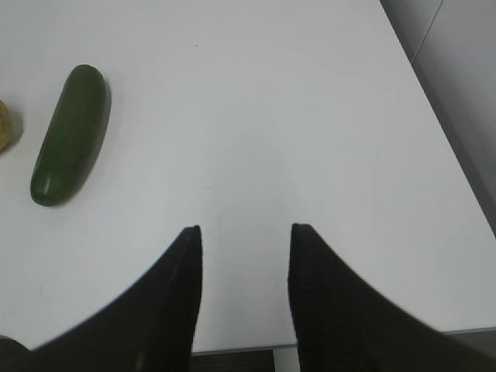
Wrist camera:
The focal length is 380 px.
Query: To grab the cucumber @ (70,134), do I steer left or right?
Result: left
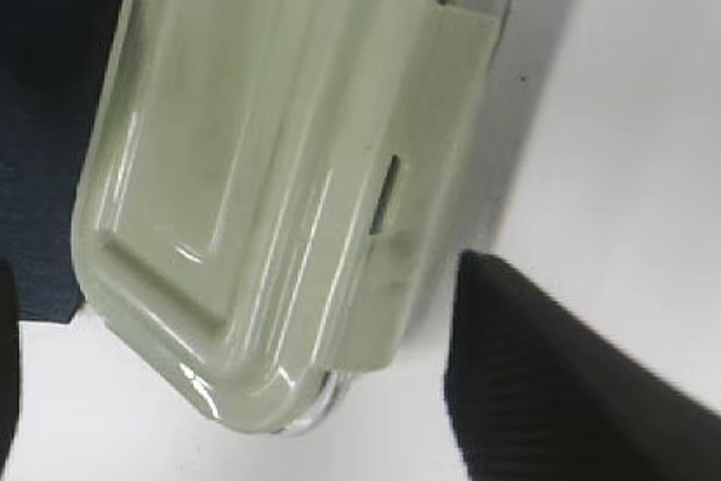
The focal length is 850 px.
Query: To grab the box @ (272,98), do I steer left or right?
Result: right
